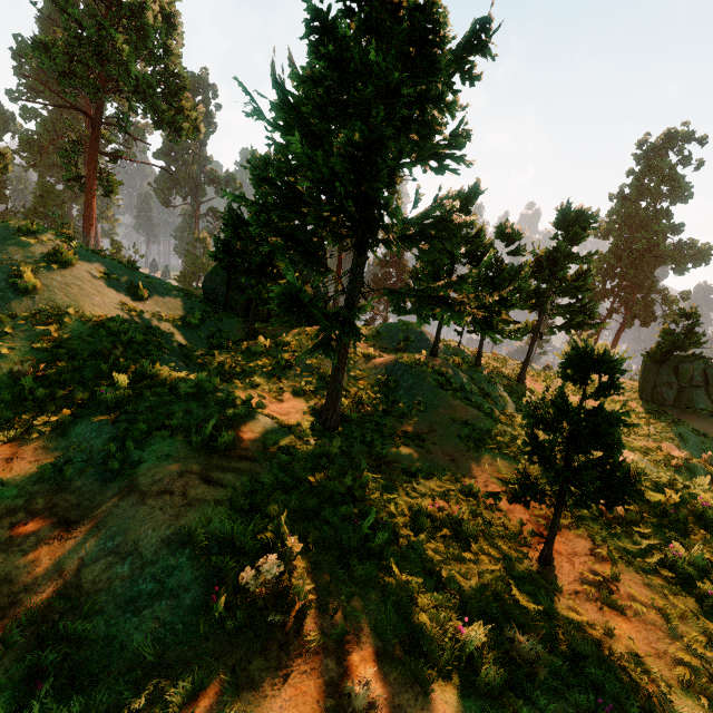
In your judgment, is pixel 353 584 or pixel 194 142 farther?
pixel 194 142

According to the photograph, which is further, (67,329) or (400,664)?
(67,329)

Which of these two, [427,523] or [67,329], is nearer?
[427,523]

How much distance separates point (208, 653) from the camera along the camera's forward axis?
11.1 ft

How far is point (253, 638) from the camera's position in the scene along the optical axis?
11.3 feet

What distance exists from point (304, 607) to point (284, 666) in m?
0.48

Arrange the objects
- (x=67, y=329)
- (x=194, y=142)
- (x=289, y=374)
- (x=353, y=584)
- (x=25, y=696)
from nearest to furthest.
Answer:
(x=25, y=696) → (x=353, y=584) → (x=67, y=329) → (x=289, y=374) → (x=194, y=142)

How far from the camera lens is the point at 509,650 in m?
4.13

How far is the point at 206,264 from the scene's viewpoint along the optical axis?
217ft

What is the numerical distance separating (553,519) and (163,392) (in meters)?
7.05

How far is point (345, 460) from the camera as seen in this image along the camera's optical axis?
23.0 feet

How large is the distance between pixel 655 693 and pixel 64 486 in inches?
310

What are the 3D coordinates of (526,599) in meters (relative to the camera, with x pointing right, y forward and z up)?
(2.35, 4.92, -3.36)

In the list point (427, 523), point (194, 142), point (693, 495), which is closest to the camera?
point (427, 523)

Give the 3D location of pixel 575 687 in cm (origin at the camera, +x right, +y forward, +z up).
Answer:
(236, 384, -357)

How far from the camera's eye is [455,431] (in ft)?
32.4

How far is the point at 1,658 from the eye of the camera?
3.21 metres

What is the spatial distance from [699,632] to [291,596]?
5235 millimetres

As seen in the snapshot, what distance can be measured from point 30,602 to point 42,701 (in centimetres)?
119

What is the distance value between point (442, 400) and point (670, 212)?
187 ft

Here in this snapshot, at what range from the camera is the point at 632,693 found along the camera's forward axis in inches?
150

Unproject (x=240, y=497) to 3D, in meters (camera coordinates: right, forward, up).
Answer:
(-1.53, 4.68, -1.85)

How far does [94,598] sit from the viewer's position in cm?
371
